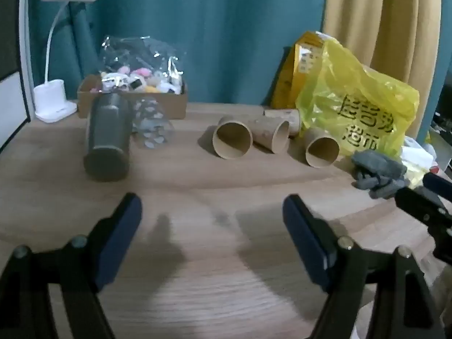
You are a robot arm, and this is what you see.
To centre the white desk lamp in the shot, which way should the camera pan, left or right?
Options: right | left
left

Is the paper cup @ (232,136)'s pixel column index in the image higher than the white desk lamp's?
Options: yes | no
yes

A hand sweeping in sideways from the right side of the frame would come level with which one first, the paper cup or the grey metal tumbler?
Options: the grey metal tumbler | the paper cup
the paper cup

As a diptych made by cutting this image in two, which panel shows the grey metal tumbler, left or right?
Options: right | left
left

